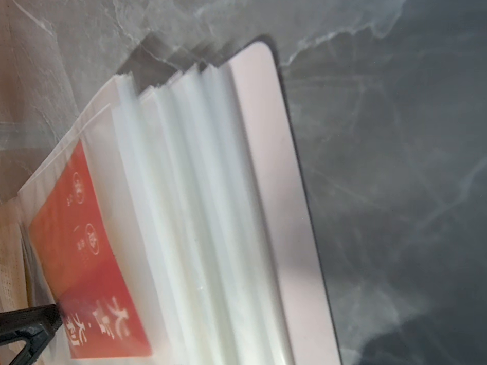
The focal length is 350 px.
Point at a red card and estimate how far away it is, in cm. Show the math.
Position in the image: (103, 328)
Edge pixels: (54, 186), (111, 356)
Span in pixels = sqrt((111 - 54)^2 + (356 - 186)^2) = 179 px
Physical span ≈ 9.5 cm
Depth = focal length * physical span / span in pixels = 350 * 9.5 / 179 = 18.6 cm
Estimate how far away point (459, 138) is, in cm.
7.2
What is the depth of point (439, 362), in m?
0.081
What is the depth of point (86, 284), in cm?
19.2
